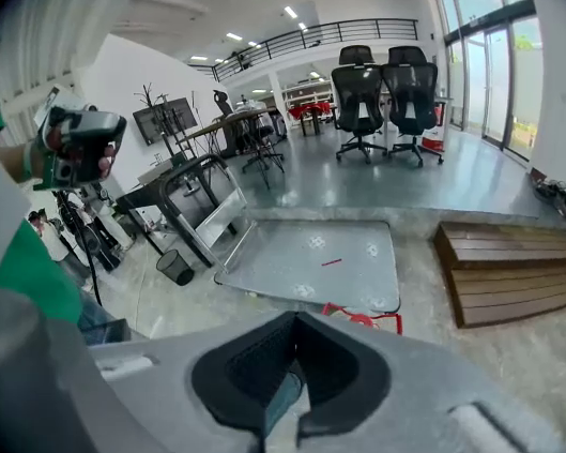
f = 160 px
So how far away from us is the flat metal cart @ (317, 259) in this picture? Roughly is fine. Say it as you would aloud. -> Nine hundred twenty-nine millimetres
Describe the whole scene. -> A bright, open indoor workspace is seen through a wide-angle camera, with a dark gripper at the bottom edge. A flat grey platform with a handle sits on the floor in front of a raised area that holds black office chairs and desks. There is a railed upper level in the background, tall glass doors on the right, and part of a person holding a device on the left.
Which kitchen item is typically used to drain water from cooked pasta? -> A colander
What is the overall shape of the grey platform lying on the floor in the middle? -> It is a flat rectangle with rounded corners.
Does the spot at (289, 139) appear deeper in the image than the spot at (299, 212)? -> Yes
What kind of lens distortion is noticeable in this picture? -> Wide-angle, fisheye-style curving
